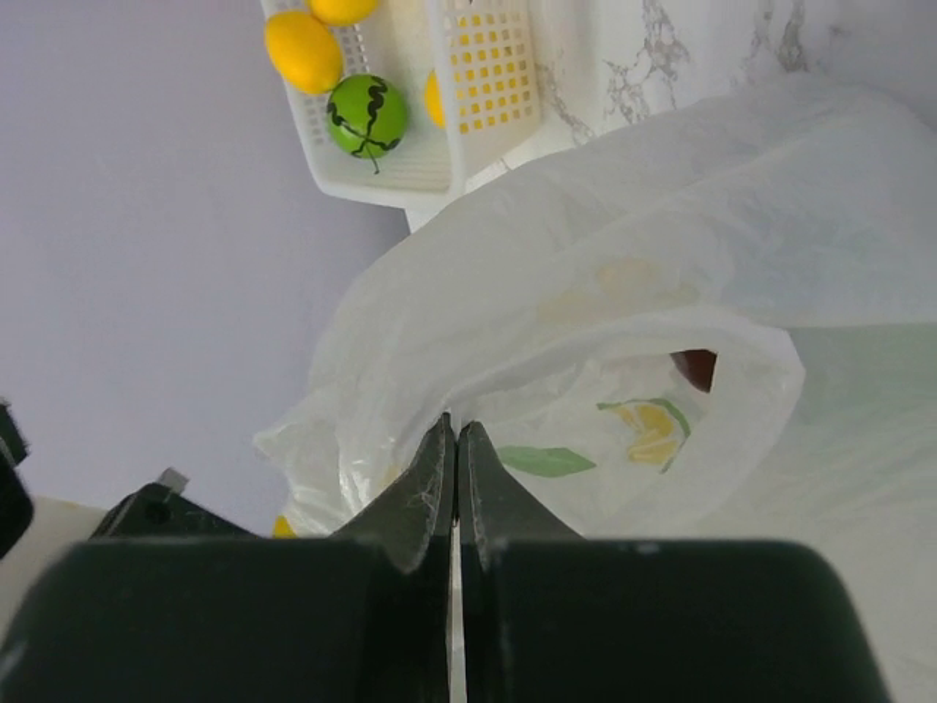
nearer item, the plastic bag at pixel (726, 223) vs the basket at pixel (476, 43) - the plastic bag
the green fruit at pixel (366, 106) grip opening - 80 millimetres
